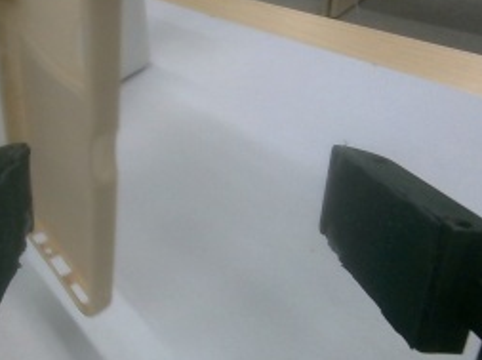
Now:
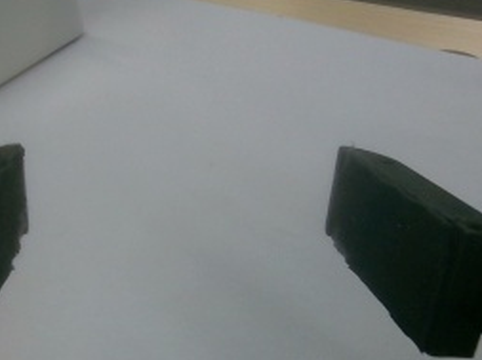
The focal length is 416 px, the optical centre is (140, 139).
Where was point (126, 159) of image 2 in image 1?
[207, 228]
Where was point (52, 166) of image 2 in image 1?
[121, 226]
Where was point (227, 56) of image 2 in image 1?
[316, 108]
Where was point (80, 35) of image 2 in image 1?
[147, 65]
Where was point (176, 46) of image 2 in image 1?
[255, 90]
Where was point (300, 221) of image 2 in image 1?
hidden
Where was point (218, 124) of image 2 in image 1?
[313, 196]
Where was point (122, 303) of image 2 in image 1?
out of view
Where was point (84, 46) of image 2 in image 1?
[151, 79]
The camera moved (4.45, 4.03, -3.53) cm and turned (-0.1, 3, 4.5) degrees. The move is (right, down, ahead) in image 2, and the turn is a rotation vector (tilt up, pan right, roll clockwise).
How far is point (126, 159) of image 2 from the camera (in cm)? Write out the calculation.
In image 1: (207, 228)
Lens distortion: small
Without the rotation = (207, 228) rotated by (0.1, -3, -4.5) degrees = (191, 222)
Parallax in x = 191 - 126 = 65 px
Pixels from centre = 191 - 140 = 51 px
Depth = (focal length · move right - pixels from centre · move ahead) / parallax = (416 · 4.45 - 51 · (-3.53)) / 65 = (1851.2 - (-180.03)) / 65 = 2031.23 / 65 = 31.2 cm
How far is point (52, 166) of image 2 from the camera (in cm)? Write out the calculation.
In image 1: (121, 226)
Lens distortion: small
Without the rotation = (121, 226) rotated by (0.1, -3, -4.5) degrees = (106, 228)
Parallax in y = 228 - 166 = 62 px
Pixels from centre = 228 - 139 = 89 px
Depth = (focal length · move down - pixels from centre · move ahead) / parallax = (416 · 4.03 - 89 · (-3.53)) / 62 = (1676.48 - (-314.17)) / 62 = 1990.65 / 62 = 32.1 cm
